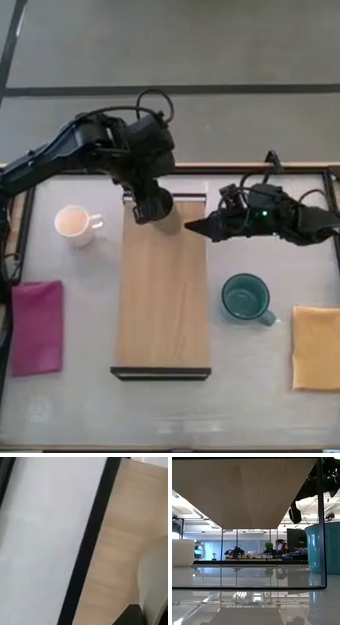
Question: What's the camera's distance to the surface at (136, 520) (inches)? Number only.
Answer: 9.6

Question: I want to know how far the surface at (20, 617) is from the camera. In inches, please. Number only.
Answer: 15.9

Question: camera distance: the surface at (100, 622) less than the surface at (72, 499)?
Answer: yes

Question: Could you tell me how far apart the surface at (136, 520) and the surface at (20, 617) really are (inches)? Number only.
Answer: 9.5

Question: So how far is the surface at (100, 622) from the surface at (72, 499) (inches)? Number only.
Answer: 8.7

